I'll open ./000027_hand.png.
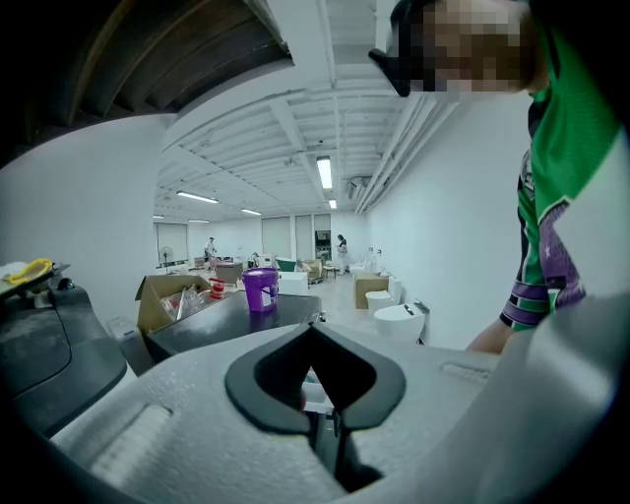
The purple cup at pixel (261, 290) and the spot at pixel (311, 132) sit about 213 cm from each other.
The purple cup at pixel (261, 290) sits 60 cm from the camera.
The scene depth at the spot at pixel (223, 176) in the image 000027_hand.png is 270 cm.
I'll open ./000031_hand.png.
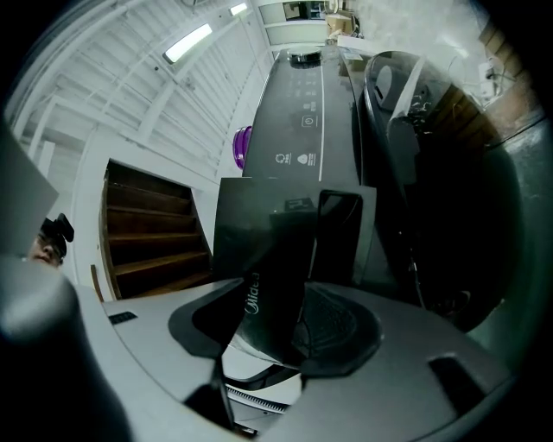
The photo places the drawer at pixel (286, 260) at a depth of 10 cm.
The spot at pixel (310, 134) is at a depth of 13 cm.
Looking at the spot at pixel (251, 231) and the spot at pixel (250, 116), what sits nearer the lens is the spot at pixel (251, 231).
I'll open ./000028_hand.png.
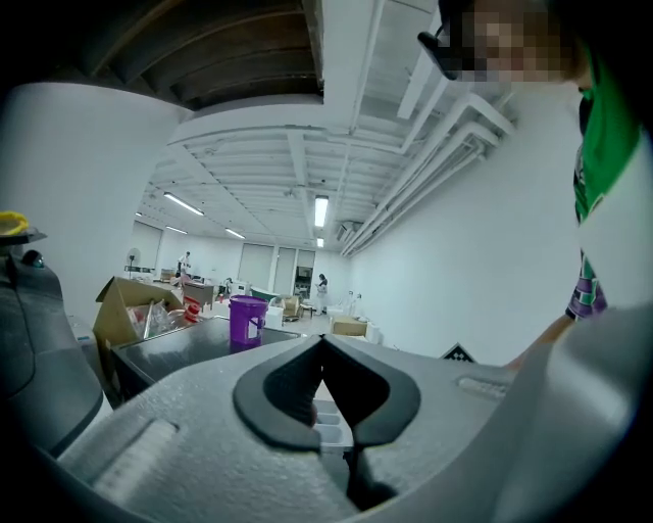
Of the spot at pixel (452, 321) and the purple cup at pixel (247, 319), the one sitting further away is the spot at pixel (452, 321).
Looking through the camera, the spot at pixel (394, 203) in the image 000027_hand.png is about 279 cm away.
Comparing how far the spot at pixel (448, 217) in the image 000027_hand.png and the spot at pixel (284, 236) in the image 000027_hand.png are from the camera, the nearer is the spot at pixel (448, 217) in the image 000027_hand.png.
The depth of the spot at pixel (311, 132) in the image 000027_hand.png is 172 cm.
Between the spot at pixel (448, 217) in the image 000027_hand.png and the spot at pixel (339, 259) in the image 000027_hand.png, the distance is 358 cm.
